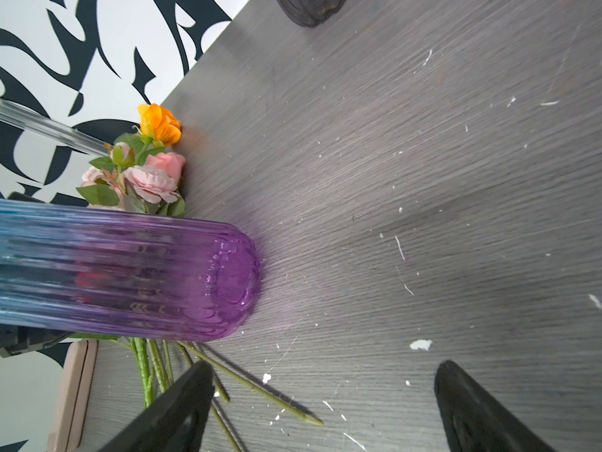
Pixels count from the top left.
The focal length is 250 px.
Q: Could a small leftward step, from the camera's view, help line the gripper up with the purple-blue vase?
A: yes
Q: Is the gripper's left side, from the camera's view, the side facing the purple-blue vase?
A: yes
